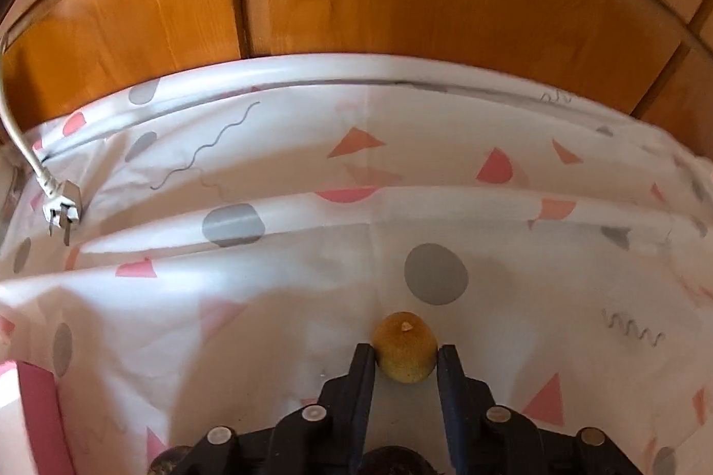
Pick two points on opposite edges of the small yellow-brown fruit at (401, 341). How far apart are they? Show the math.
True span ≈ 2.7 cm
Edges: (387, 317), (423, 378)
Span in the image = √((423 - 387)² + (378 - 317)²) = 71 px
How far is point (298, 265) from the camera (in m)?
0.137
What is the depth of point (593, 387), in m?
0.140
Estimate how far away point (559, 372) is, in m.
0.140
